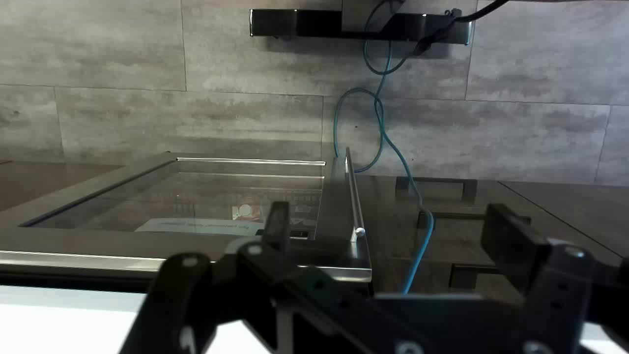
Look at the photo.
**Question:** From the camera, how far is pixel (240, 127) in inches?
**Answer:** 45

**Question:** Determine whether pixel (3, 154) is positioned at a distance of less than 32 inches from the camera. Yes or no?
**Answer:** no

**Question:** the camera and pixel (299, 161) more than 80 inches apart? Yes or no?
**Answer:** no

